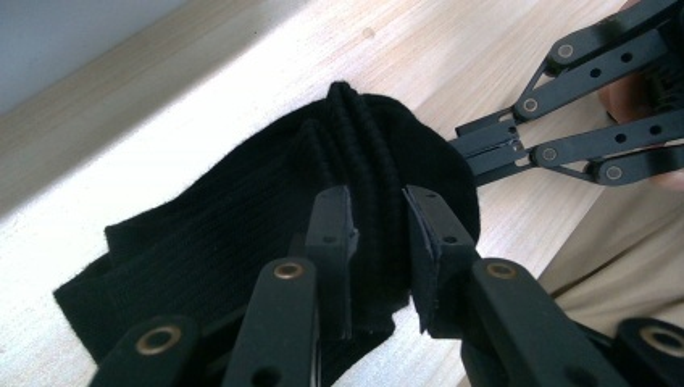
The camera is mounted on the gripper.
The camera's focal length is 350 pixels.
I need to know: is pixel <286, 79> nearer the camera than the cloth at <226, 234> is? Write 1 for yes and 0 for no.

0

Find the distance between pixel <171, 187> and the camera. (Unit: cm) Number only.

13.5

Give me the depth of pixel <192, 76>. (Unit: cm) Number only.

14.1

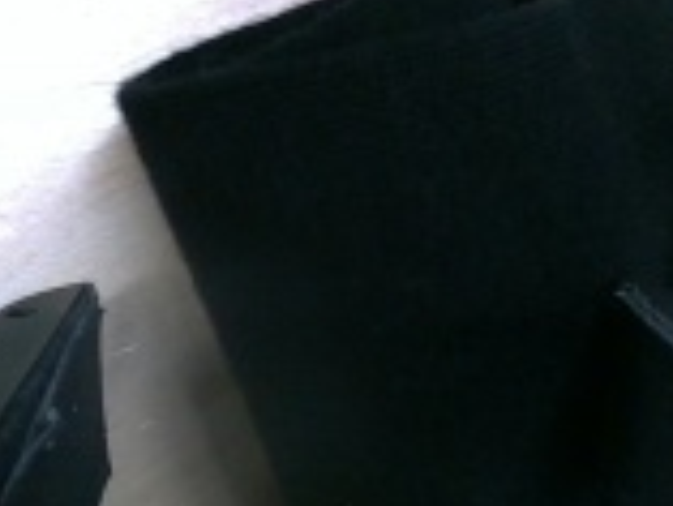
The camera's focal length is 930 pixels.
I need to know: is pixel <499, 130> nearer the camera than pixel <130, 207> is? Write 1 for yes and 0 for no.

1

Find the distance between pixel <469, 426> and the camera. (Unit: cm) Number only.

9.4

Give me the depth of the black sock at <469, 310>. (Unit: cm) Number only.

9.1

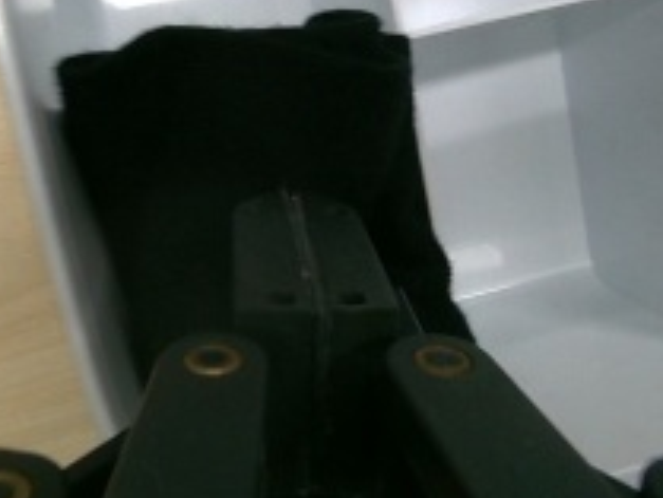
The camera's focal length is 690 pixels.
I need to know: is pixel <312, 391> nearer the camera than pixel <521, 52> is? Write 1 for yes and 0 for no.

1

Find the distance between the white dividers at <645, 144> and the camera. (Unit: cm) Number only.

16.5

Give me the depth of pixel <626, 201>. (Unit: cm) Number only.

17.9

